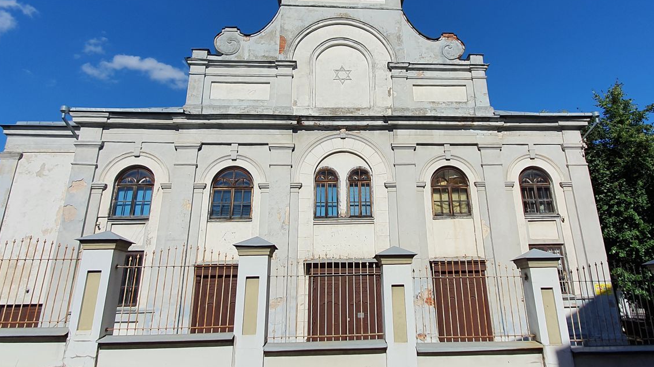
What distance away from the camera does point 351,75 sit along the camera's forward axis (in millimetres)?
14963

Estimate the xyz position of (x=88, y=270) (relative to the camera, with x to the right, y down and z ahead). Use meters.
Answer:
(-4.42, 1.56, 8.76)

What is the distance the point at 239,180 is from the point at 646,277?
43.6 ft

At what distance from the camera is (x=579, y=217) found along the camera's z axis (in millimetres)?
13132

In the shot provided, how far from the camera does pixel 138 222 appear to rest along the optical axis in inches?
534

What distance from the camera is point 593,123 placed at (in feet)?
47.4

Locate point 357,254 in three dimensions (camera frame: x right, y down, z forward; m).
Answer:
(1.00, 2.09, 13.20)

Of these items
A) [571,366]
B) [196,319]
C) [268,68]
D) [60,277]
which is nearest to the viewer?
[571,366]

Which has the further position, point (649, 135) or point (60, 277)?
point (649, 135)

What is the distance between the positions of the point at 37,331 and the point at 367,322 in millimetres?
7139

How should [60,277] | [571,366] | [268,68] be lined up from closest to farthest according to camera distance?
[571,366], [60,277], [268,68]

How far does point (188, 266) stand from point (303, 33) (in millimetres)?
8756

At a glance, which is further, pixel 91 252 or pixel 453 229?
pixel 453 229

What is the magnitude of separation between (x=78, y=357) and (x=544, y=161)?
44.6 ft

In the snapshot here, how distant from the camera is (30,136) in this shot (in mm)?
14894

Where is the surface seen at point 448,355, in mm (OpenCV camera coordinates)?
(2325, 3173, 8179)

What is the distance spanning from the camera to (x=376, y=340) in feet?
27.5

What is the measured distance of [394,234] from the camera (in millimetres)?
13167

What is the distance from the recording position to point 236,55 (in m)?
15.0

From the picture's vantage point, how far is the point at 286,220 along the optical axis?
13.2 m

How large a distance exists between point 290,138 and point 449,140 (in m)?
5.28

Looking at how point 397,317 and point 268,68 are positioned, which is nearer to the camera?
point 397,317

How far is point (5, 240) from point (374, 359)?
12.1 meters
